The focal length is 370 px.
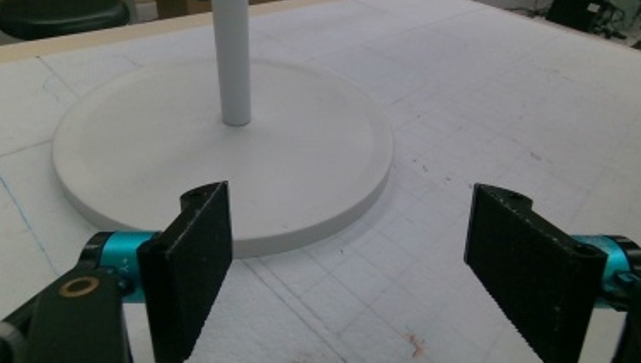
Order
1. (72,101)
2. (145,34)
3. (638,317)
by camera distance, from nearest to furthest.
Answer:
(638,317) → (72,101) → (145,34)

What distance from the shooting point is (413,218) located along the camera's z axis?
208 millimetres

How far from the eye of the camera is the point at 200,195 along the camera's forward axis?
9.6cm

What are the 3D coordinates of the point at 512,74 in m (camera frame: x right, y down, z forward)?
(0.204, -0.114, 0.398)

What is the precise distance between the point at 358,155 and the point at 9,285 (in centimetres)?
18.3

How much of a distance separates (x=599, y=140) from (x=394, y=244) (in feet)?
0.76

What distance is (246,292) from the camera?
6.28 inches

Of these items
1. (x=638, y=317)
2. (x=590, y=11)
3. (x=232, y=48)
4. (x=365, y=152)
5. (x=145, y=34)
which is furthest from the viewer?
(x=590, y=11)

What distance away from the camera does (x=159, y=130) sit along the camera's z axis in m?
0.23

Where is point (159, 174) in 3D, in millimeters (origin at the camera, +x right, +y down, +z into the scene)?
(-86, -4, 196)

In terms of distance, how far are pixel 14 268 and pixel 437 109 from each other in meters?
0.30

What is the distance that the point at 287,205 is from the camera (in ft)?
0.62

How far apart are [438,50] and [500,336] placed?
0.35 m

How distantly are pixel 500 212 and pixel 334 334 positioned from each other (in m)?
0.09

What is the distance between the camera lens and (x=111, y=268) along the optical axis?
7.4cm

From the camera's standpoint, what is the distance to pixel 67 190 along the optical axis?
0.596 feet

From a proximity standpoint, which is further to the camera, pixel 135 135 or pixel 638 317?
pixel 135 135

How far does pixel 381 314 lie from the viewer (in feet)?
0.52

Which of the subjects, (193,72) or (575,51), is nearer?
(193,72)

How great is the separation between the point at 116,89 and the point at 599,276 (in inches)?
11.16

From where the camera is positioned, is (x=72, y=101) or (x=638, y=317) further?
(x=72, y=101)

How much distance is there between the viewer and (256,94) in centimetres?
27.6

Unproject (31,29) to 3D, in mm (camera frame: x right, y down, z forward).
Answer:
(-680, -357, 859)
